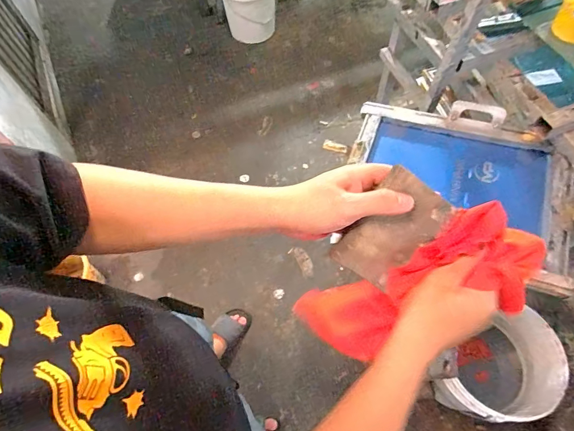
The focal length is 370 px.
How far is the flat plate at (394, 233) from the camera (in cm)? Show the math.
Opposite edges: (426, 185), (357, 274)
True span ≈ 11.4 cm
Span in pixels = √((426 - 357)² + (274 - 185)²) = 113 px
Depth = focal length × true span / span in pixels = 370 × 11.4 / 113 = 37.3 cm
